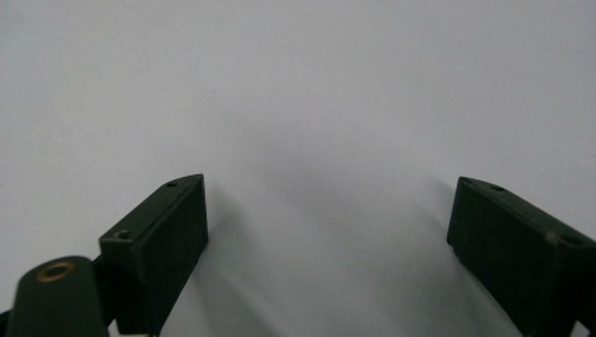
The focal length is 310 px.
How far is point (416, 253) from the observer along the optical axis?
0.098m

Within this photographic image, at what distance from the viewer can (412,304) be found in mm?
91

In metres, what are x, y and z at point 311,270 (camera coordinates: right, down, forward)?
(0.005, 0.032, 0.095)

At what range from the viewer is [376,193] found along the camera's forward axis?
10.8 centimetres

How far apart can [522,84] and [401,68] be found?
0.053m

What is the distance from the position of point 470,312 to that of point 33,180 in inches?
6.07

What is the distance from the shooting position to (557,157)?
115 mm

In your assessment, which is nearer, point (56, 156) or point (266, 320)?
point (266, 320)

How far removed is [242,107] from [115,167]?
5.3 centimetres

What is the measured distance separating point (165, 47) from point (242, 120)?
6.0 centimetres

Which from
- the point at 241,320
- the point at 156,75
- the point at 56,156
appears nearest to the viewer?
the point at 241,320

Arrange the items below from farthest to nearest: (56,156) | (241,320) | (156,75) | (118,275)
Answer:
1. (156,75)
2. (56,156)
3. (241,320)
4. (118,275)

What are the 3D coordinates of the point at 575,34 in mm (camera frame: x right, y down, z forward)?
(136, -66, 148)

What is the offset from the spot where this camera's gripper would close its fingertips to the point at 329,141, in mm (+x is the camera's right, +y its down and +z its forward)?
(4, -19, 6)

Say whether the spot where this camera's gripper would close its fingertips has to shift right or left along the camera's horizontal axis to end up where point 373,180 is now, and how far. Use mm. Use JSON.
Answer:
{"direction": "right", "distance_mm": 19}

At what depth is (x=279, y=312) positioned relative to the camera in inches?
3.53

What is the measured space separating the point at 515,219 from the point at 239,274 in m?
0.074

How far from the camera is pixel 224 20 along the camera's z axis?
15.4 centimetres

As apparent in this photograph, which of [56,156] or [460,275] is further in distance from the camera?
[56,156]

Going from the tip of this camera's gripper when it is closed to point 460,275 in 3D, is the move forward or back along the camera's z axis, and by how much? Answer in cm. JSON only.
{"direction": "back", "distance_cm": 1.8}

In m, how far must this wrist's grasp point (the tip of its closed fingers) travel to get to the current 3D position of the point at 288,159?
0.017

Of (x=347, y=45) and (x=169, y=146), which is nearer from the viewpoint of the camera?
(x=169, y=146)

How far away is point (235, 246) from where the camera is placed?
99mm

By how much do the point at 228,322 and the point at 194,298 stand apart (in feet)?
0.041

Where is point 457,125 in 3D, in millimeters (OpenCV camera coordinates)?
(65, -18, 122)

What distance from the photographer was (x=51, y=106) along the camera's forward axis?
0.419 feet

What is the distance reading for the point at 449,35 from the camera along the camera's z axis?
0.148 meters
